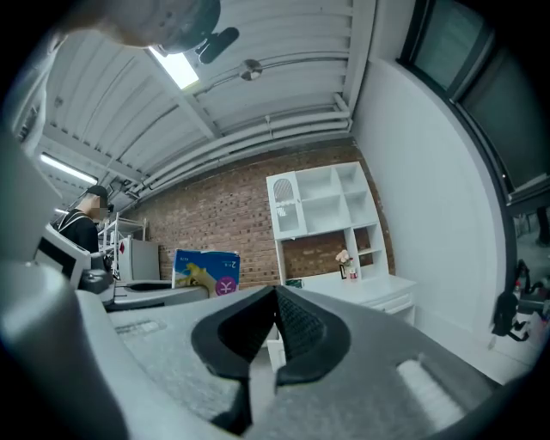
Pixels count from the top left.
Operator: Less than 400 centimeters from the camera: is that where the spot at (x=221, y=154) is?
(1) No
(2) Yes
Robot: (2)
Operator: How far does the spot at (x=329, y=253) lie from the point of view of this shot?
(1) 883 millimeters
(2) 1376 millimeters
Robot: (2)
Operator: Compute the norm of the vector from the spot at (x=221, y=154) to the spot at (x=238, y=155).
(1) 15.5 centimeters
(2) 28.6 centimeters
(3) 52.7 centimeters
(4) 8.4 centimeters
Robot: (2)
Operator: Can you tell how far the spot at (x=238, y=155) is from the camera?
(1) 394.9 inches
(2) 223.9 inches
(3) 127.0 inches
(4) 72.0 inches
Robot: (4)
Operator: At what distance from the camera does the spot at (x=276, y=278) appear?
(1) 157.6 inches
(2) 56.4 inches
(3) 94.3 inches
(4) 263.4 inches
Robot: (2)
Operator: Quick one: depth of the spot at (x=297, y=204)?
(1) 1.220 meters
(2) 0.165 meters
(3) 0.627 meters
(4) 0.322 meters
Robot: (1)
